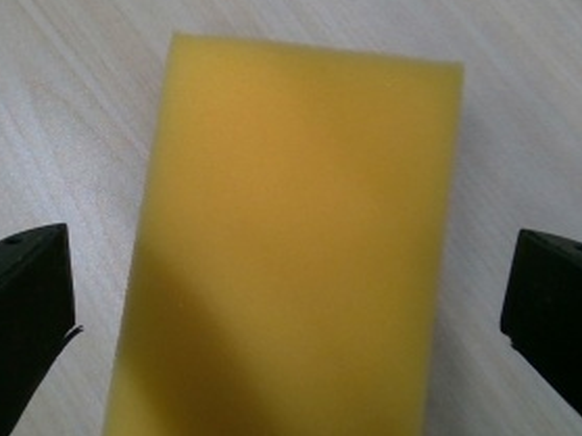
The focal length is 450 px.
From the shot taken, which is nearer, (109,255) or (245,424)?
(245,424)

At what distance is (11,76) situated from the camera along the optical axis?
13.5 centimetres

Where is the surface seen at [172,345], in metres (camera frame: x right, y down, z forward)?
(-0.028, 0.030, 0.104)

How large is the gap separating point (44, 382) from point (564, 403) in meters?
0.148

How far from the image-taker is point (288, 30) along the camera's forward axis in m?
0.136

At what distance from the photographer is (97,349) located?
0.430 ft

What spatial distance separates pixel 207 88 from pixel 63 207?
0.208ft

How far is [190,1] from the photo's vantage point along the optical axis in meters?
0.136

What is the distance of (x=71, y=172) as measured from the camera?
0.134m

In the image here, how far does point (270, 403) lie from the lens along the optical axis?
0.103 meters

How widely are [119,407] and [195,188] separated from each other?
0.055 m

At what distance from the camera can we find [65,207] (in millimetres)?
133

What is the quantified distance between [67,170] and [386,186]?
9.5 cm

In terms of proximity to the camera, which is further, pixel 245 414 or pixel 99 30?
pixel 99 30

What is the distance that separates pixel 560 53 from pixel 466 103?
0.030 m

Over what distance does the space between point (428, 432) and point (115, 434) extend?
8.5cm

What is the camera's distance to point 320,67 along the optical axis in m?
0.107

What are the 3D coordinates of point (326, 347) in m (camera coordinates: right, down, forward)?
(0.008, 0.029, 0.104)

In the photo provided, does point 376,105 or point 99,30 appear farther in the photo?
point 99,30

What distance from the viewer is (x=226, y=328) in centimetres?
10.4

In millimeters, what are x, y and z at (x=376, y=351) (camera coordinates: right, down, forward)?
(19, 30, 105)
